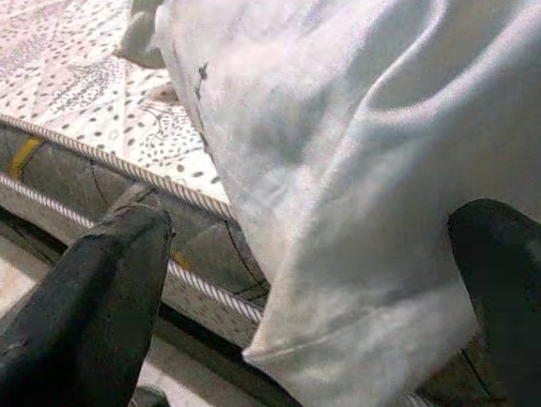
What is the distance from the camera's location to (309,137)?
111 mm

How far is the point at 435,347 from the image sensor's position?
0.11m

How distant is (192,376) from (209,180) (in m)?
0.45

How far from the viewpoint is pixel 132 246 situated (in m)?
0.08

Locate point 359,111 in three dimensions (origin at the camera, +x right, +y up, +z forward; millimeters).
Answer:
(18, 19, 88)

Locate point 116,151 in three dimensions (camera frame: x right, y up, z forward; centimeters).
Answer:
(-12.4, 4.2, 35.2)

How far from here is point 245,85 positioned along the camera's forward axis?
13.9cm

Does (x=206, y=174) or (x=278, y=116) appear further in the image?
(x=206, y=174)

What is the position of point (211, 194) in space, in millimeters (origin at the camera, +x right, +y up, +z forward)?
(-40, 6, 294)

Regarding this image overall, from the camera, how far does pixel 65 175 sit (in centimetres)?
38.1

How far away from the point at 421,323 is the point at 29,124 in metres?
0.42

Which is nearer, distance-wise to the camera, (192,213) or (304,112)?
(304,112)

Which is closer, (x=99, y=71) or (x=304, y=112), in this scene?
(x=304, y=112)

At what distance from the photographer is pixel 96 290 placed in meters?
0.07

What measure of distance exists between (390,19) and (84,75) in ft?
1.40

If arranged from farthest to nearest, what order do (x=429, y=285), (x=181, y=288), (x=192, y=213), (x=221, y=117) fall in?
(x=181, y=288) > (x=192, y=213) > (x=221, y=117) > (x=429, y=285)

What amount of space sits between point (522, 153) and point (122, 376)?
9.1 centimetres

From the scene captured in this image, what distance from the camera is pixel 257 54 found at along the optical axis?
0.469 feet

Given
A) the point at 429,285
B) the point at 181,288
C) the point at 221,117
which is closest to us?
the point at 429,285

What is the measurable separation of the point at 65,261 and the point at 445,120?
7.2 centimetres

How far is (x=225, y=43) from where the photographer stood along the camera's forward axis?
0.571ft

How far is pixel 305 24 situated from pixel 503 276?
86mm

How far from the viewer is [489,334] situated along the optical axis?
0.286 ft
